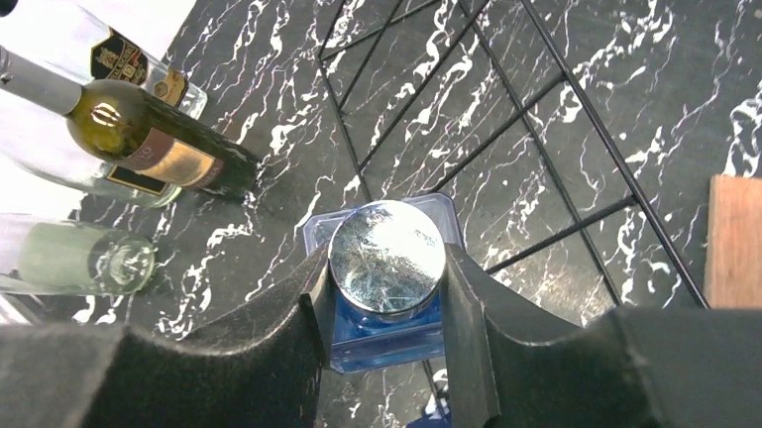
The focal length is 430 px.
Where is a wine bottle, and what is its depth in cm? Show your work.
Location: (41, 255)
Edge pixels: (63, 293), (65, 221)
Size in pixels = sqrt((65 - 63)^2 + (293 - 221)^2) = 72 px
Real size: about 7.9 cm
Distance from the camera = focal length * real size / size in pixels = 430 * 7.9 / 72 = 47.2 cm
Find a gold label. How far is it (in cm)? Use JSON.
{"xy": [168, 90], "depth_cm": 53.2}
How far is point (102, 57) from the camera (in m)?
0.448
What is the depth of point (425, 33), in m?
0.525
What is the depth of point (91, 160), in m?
0.449
